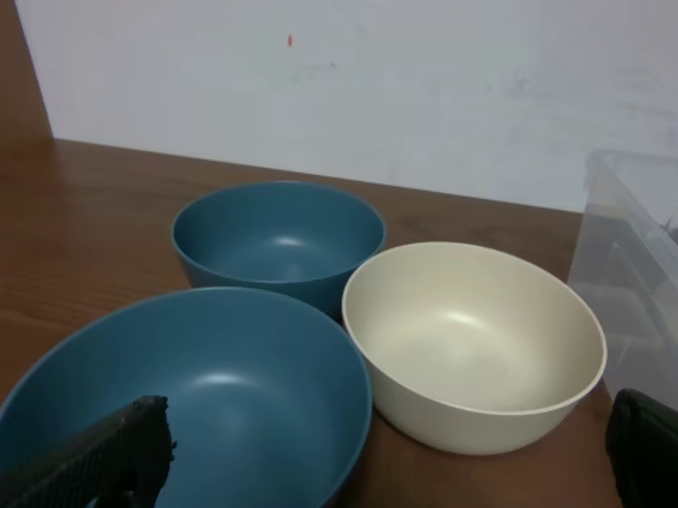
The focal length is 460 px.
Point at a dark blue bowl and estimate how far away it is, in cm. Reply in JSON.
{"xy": [233, 350], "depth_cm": 29.8}
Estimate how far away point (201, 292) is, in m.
0.286
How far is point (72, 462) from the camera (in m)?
0.068
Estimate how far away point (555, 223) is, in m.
0.569
